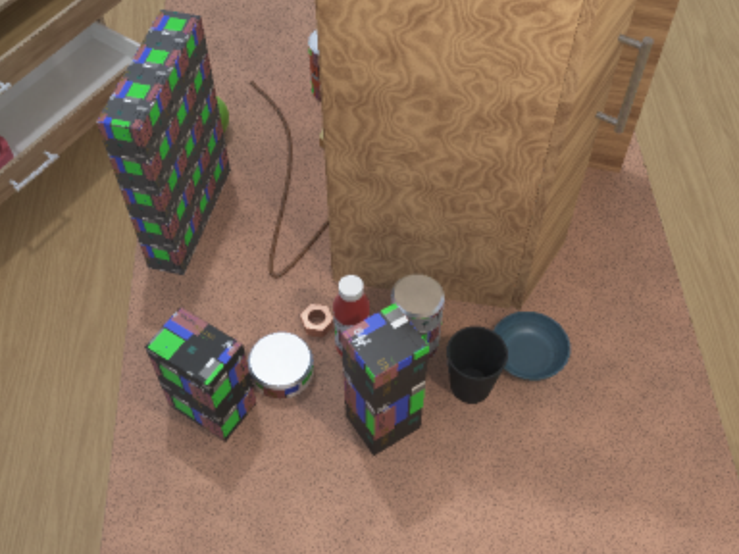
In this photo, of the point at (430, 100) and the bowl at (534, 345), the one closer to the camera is the point at (430, 100).
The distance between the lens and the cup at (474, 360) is 119 cm.
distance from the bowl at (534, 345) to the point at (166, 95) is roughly 58 cm
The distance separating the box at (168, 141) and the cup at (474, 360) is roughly 48 cm.
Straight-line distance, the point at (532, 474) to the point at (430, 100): 48 cm.
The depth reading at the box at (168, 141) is 113 cm.
